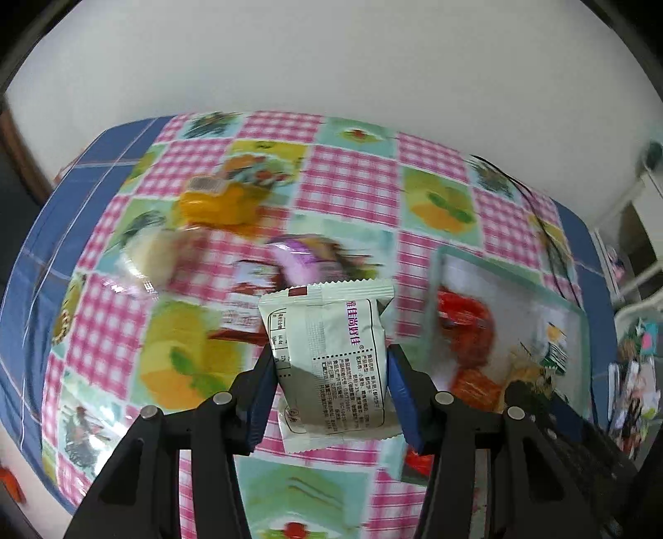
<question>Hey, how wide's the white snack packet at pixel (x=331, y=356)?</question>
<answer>4.9 cm</answer>
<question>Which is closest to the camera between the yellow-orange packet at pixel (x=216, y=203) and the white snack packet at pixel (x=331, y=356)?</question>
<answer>the white snack packet</answer>
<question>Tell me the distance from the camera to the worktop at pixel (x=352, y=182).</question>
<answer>29.9 cm</answer>
